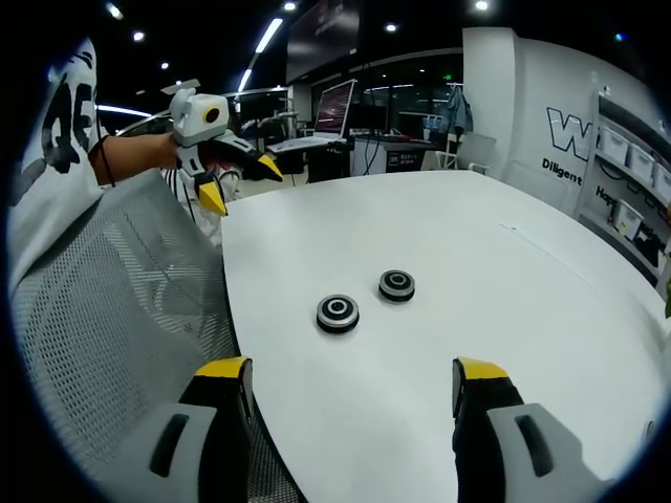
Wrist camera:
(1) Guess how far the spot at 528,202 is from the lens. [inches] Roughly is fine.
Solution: Approximately 25in.
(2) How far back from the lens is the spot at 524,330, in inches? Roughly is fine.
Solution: Approximately 8in.
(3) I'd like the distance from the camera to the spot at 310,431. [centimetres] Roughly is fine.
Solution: Approximately 13cm.
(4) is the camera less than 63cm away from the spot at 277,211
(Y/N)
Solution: Y.
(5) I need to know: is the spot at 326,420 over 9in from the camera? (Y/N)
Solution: N.
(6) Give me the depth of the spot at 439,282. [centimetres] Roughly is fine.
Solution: Approximately 28cm.
